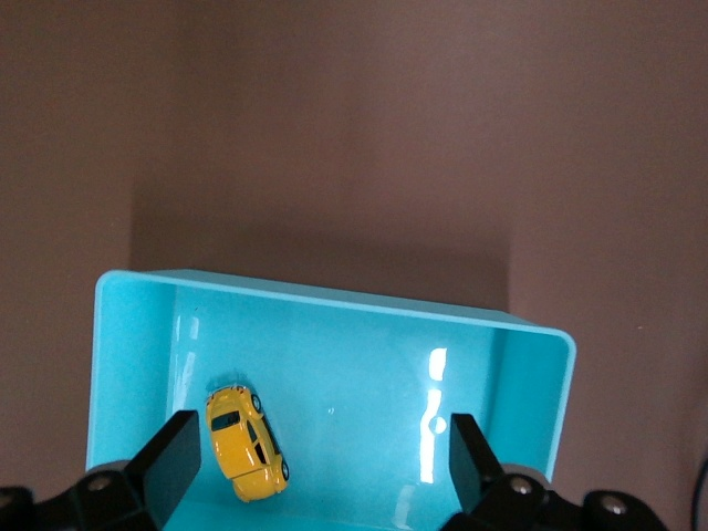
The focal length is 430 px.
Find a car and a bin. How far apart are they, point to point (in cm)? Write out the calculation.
Car: at (246, 441), depth ≈ 36.0 cm
Bin: at (531, 387), depth ≈ 32.6 cm
Offset in the image plane ≈ 23.4 cm
Depth offset = 36.0 - 32.6 = 3.4 cm
Distance = √(offset in the image plane² + depth offset²) = √(23.4² + 3.4²) = 23.6 cm
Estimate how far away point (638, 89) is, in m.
0.356
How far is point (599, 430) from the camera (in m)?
0.389
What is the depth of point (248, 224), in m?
0.377
